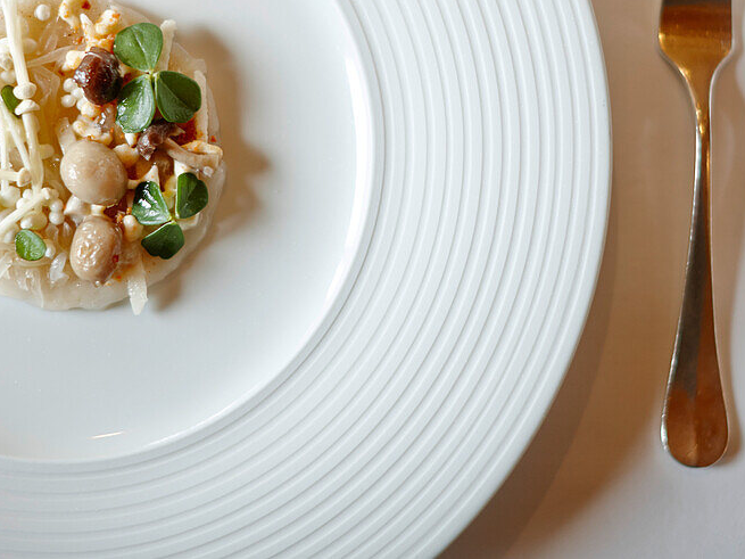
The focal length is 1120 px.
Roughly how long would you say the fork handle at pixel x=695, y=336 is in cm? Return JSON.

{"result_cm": 11.4}

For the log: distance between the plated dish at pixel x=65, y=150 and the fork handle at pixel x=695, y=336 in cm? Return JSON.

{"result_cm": 19.7}

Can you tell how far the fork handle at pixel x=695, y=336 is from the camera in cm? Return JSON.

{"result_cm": 34.0}

